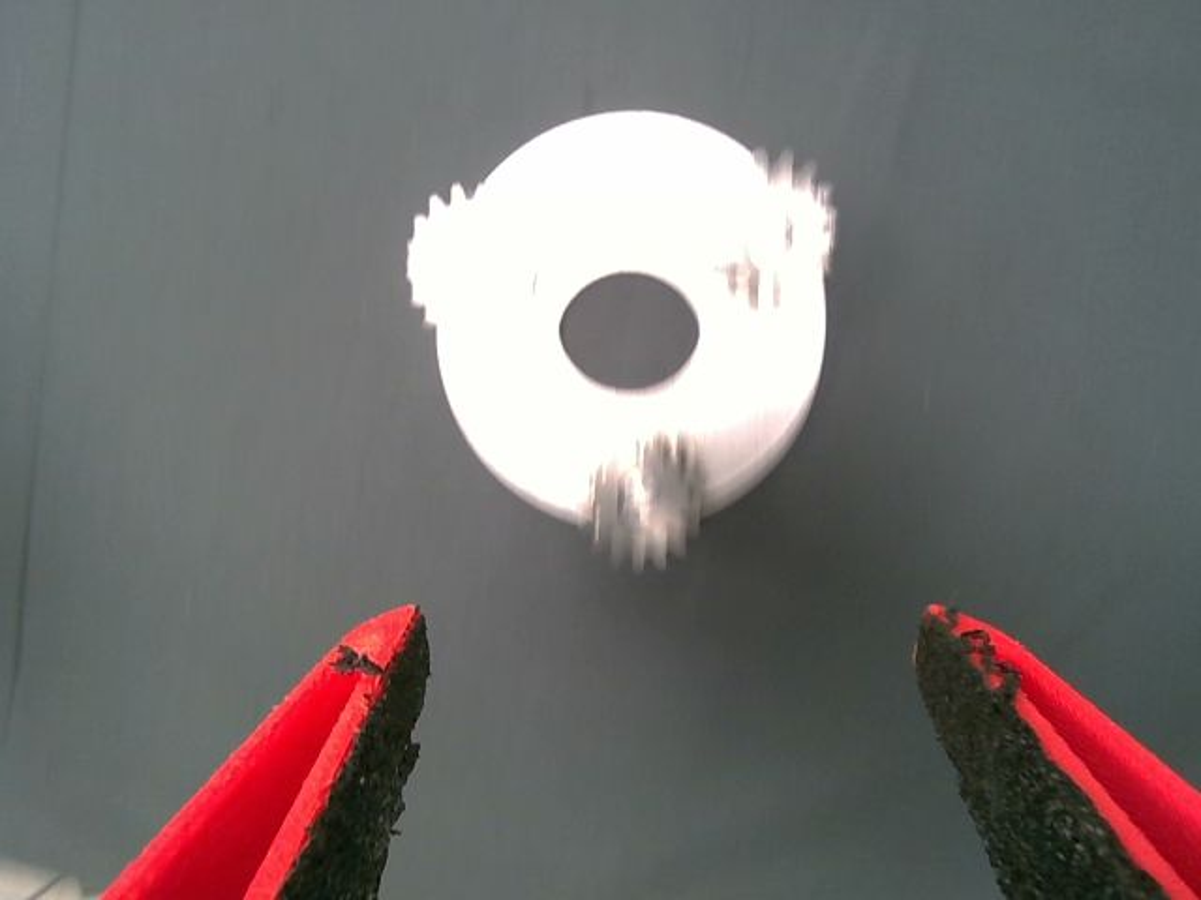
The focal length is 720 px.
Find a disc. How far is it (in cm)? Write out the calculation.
Pixel: (751, 404)
Edge pixels: (453, 192), (801, 428)
Apparent span = √((801 - 453)² + (428 - 192)²) = 420 px
Real span ≈ 15.0 cm
Depth = focal length × real span / apparent span = 720 × 15.0 / 420 = 25.7 cm
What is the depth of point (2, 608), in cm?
29.8
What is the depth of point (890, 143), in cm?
24.5
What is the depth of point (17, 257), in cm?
27.5
